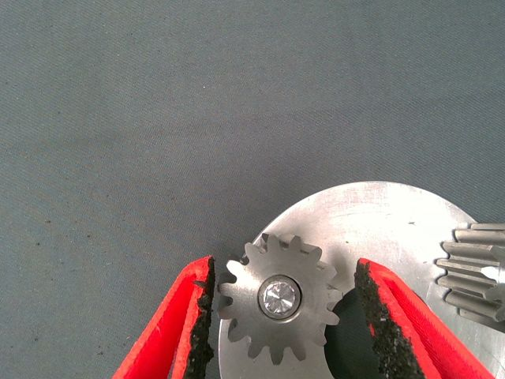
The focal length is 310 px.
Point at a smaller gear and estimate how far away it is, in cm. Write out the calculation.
Pixel: (278, 297)
Endpoints: (280, 237), (280, 363)
Span in pixels = 363 - 237 = 126 px
Actual span ≈ 3.9 cm
Depth = focal length × actual span / span in pixels = 310 × 3.9 / 126 = 9.6 cm
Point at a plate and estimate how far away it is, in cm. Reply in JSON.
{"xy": [379, 222], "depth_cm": 13.8}
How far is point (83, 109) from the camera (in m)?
0.139
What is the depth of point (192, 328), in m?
0.066
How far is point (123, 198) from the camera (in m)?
0.136
